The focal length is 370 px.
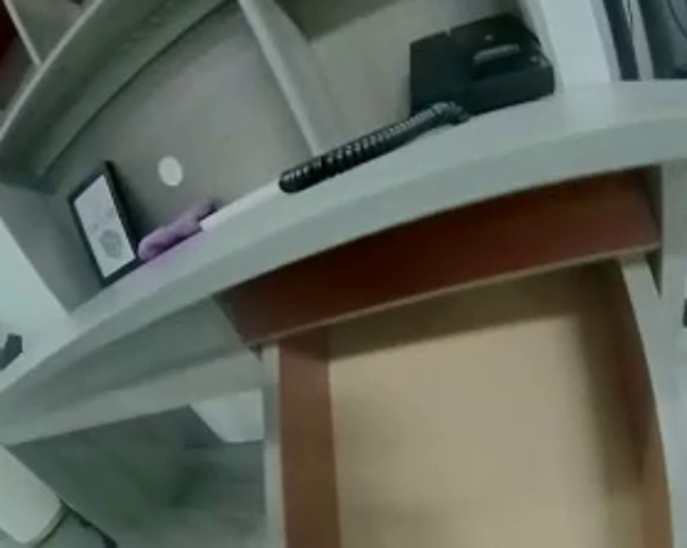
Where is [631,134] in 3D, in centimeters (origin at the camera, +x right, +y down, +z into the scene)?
(6.5, -3.8, 7.6)

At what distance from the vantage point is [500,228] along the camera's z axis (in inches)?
5.86

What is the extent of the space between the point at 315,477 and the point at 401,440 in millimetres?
58

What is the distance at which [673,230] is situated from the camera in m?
0.115

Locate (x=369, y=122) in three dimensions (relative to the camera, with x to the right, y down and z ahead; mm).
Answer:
(33, -211, 527)

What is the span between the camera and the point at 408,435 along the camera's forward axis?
20.3cm

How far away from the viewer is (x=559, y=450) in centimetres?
15.9

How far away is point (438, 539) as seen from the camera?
0.167 m

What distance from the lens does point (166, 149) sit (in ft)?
2.064

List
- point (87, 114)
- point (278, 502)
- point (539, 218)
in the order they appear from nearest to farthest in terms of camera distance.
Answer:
1. point (539, 218)
2. point (278, 502)
3. point (87, 114)

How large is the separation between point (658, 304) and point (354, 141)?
0.610ft

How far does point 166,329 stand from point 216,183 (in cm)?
46.6

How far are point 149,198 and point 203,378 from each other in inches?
22.02

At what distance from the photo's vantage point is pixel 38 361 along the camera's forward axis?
0.198 meters

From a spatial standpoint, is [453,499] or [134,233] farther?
[134,233]

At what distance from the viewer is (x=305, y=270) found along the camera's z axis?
18.6 cm

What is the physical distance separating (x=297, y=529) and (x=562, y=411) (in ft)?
0.526

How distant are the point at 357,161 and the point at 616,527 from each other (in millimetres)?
250

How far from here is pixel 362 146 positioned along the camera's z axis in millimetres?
233

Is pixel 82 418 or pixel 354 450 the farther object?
pixel 82 418

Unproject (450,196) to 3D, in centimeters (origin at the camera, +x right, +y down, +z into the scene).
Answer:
(2.7, -2.0, 9.5)

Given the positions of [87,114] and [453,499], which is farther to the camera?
[87,114]

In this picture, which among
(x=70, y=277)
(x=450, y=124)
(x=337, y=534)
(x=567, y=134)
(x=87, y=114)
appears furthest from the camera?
(x=70, y=277)
